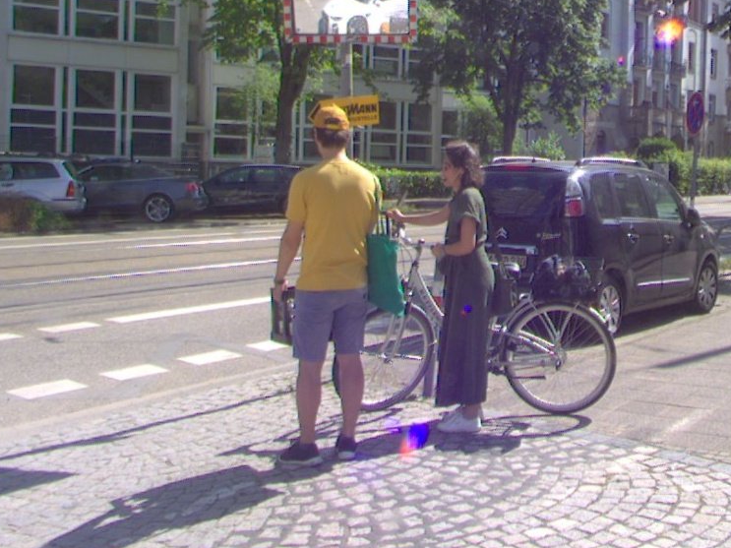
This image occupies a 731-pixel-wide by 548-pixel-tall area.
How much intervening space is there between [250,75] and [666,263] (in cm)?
3173

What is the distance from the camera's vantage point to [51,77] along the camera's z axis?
37.2 meters

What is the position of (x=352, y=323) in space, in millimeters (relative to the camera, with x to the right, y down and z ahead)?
(-46, 242, 5153)

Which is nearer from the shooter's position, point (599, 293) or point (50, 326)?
point (599, 293)

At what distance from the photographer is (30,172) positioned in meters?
23.1

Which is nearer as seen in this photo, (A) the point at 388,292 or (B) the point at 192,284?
(A) the point at 388,292

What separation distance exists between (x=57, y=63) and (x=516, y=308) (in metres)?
30.1

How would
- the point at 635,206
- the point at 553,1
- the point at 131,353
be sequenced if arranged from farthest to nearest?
the point at 553,1 → the point at 635,206 → the point at 131,353

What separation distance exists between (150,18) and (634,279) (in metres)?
28.0

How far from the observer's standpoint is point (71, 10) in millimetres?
32903

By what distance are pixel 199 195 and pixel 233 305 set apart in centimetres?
1419

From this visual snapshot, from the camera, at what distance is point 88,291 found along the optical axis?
11774 millimetres

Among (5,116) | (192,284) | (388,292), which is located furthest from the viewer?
(5,116)

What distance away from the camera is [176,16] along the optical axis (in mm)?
34284

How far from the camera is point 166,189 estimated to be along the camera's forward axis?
24205 millimetres

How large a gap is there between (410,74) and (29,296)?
27.6 metres

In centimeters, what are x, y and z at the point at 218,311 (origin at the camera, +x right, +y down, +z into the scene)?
(-144, 34, 1034)

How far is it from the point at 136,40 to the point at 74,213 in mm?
13262

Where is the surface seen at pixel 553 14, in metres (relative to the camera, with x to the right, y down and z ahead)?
(7.02, -9.36, 35.03)

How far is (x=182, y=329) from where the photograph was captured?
938 centimetres

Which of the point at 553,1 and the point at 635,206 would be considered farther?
the point at 553,1

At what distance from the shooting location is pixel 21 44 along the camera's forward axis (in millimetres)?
32473

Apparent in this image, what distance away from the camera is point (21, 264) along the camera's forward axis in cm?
1411
